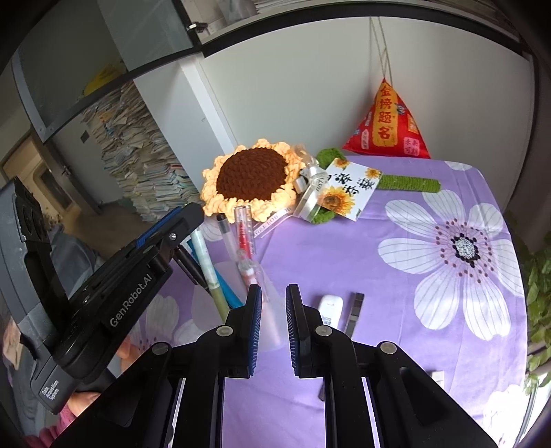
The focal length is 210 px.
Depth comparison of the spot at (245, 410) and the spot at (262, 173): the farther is the spot at (262, 173).
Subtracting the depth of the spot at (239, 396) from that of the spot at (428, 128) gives 0.23 m.
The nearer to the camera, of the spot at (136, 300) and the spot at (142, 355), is the spot at (142, 355).
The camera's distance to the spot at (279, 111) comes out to 0.55 m.
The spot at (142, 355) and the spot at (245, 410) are 0.19 m apart.
